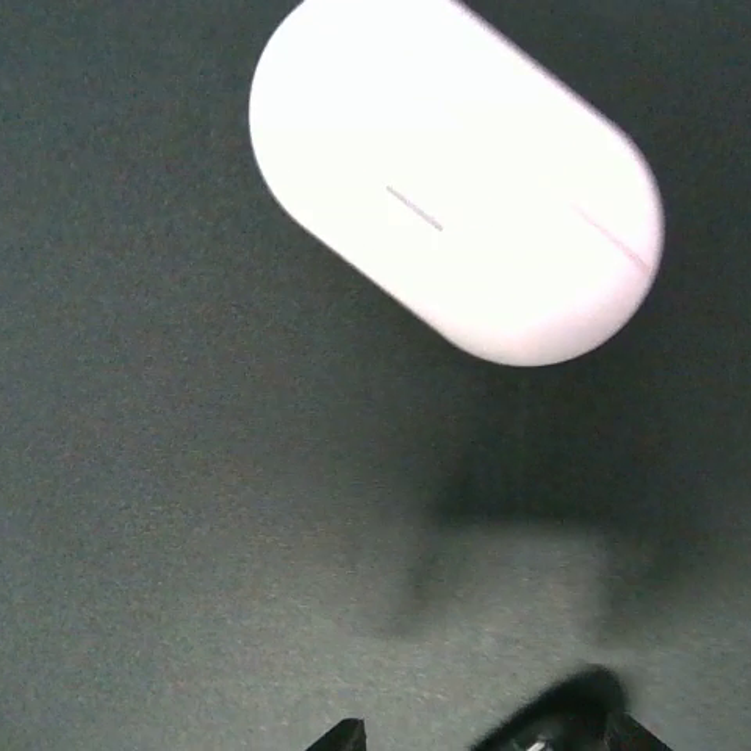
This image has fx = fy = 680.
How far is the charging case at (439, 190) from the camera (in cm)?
10.5
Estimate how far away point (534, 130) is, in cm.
10.0
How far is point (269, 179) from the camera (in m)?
0.103
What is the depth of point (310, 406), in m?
0.124
